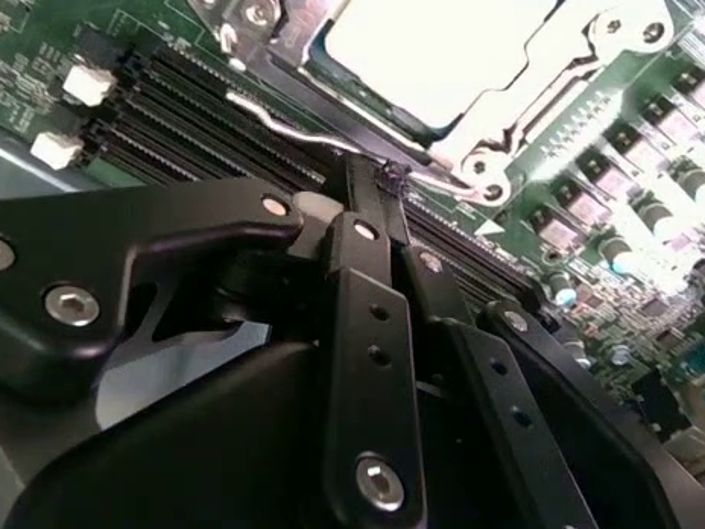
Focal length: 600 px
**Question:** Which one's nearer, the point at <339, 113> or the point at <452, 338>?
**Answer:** Comparing how far the point at <339, 113> and the point at <452, 338> are from the camera, the nearer is the point at <452, 338>.

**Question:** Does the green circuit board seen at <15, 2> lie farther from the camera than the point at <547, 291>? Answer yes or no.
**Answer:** no

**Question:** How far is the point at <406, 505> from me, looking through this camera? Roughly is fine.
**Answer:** By my estimate, the point at <406, 505> is 65 mm from the camera.

